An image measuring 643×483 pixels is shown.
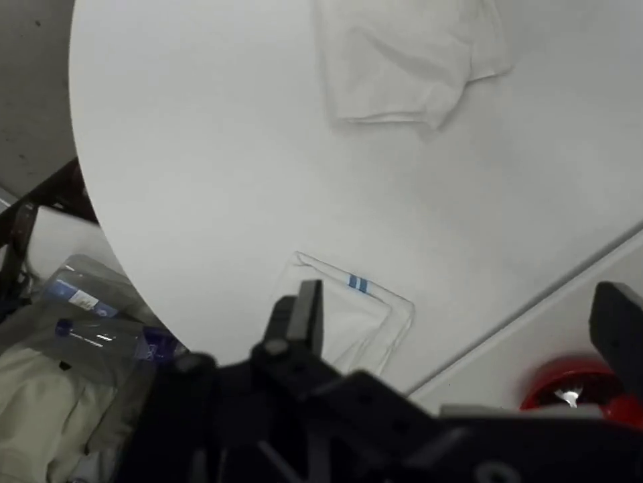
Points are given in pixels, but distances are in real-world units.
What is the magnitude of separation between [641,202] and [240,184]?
462 mm

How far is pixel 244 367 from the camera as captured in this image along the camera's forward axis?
0.378 feet

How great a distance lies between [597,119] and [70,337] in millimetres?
854

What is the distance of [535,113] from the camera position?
0.496 m

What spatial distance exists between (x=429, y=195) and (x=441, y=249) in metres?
0.077

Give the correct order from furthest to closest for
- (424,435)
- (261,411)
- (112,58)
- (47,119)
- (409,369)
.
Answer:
(47,119), (409,369), (112,58), (261,411), (424,435)

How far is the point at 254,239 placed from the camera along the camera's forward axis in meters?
0.643

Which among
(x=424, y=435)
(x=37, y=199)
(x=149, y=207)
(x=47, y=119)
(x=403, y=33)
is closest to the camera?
(x=424, y=435)

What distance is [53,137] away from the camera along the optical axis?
143.1 cm

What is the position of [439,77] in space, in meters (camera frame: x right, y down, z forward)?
(0.121, -0.168, 0.496)

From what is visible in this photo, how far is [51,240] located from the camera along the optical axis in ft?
2.880

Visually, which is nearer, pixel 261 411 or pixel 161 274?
pixel 261 411

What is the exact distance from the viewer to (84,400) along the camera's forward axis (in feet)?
2.852

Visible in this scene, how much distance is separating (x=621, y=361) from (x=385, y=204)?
0.455 m

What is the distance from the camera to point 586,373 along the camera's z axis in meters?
0.626

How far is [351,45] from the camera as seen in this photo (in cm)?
49.7

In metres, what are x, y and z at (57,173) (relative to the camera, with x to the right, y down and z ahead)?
(-0.478, -0.124, 0.944)

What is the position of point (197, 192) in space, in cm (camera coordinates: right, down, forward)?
(-15.0, -6.0, 62.0)

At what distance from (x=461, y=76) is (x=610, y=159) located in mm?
187

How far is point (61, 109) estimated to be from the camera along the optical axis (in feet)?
4.550

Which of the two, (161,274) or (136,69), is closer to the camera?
(136,69)

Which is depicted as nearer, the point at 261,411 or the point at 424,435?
the point at 424,435

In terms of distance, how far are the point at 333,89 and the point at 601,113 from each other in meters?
0.278
